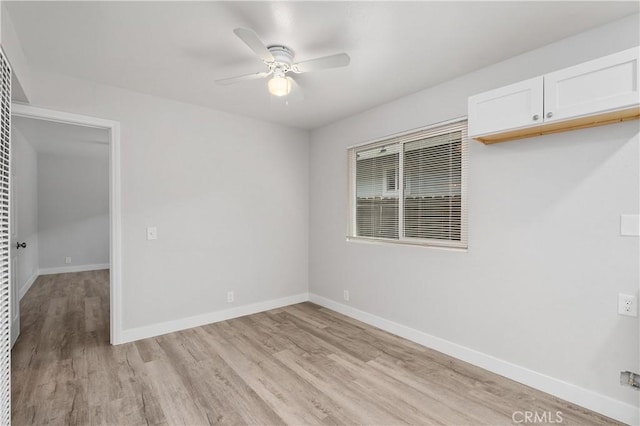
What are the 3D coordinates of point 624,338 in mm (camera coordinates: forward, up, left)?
(1973, -798, -1937)

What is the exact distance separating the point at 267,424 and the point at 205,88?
294 cm

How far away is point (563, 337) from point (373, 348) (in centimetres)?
152

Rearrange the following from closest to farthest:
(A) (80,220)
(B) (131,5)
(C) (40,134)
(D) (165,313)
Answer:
(B) (131,5) → (D) (165,313) → (C) (40,134) → (A) (80,220)

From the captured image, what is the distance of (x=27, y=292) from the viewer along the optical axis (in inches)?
204

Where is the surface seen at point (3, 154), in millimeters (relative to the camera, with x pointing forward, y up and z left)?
(1751, 330, 1787)

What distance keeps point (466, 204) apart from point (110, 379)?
3.31m

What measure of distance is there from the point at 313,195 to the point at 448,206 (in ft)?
6.86

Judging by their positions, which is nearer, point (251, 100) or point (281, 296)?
point (251, 100)

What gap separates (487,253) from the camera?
264 cm

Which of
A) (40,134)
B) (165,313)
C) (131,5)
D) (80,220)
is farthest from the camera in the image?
(80,220)

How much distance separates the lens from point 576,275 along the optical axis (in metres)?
2.16

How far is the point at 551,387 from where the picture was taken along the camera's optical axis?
2252 mm

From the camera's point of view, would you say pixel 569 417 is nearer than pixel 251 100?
Yes

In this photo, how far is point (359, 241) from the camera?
386cm

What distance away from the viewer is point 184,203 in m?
3.53

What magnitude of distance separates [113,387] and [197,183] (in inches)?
82.6

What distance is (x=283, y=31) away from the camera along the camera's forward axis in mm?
2115

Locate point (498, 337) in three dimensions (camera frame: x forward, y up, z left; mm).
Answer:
(2553, -1025, -1469)

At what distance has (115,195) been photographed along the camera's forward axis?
122 inches

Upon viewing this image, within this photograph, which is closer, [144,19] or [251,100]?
[144,19]

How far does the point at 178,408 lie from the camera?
2.11 m

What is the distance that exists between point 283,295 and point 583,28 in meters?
4.04
